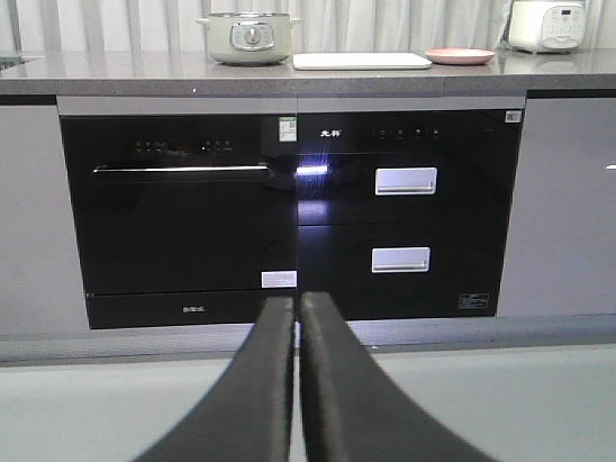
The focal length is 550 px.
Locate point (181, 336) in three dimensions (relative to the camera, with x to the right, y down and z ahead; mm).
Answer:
(-370, 309, 1651)

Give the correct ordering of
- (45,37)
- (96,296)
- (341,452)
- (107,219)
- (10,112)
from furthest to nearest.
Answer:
(45,37), (96,296), (107,219), (10,112), (341,452)

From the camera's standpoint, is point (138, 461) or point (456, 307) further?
point (456, 307)

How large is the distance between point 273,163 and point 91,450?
81.5 centimetres

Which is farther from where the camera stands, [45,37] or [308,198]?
[45,37]

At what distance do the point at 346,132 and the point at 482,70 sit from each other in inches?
16.00

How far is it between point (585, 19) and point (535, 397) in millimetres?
1174

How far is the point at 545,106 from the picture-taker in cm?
144.5

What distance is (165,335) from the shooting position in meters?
1.644

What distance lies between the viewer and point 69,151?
1.383m

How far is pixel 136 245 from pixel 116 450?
19.71 inches

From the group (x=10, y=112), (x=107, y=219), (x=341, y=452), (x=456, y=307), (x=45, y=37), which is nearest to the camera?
(x=341, y=452)

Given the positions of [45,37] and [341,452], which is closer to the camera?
[341,452]

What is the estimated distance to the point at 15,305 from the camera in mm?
1550

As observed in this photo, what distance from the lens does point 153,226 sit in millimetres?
1488

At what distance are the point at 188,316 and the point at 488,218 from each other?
89.4cm

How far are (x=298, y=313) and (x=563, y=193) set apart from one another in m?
1.614

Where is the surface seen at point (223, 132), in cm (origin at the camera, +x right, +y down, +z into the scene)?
(-21.7, -25.3, 140.3)

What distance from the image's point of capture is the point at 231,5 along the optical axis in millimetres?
1865

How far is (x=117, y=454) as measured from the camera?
1.337 metres

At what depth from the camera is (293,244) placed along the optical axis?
5.097 feet

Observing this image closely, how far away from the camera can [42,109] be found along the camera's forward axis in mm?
1334

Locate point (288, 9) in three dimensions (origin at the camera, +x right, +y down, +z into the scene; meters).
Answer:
(-0.067, -0.764, 1.875)
